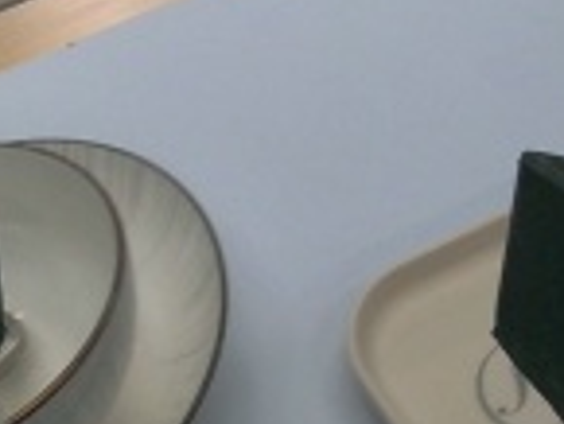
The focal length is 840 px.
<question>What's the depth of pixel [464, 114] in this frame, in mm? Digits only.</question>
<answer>351</answer>
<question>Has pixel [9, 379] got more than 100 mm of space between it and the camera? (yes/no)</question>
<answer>yes</answer>
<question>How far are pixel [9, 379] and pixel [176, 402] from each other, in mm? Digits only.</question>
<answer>57</answer>
